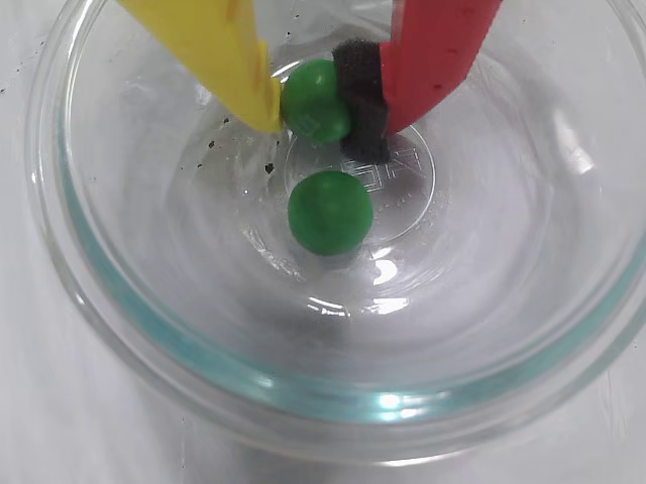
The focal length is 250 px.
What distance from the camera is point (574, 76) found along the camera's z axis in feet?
0.42

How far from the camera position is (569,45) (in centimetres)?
12.8

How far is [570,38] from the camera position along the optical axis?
12.7 cm

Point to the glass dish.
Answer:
(151, 334)

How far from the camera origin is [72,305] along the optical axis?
0.353 feet

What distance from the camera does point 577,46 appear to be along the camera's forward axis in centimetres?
12.8

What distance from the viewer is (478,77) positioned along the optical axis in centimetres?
12.3

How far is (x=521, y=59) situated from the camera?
124mm

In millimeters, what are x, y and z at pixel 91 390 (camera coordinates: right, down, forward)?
(-101, 67, 111)

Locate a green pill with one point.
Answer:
[315,99]

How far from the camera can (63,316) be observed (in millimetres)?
108

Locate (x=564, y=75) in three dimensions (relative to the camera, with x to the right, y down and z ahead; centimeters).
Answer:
(13.2, -8.9, 12.8)
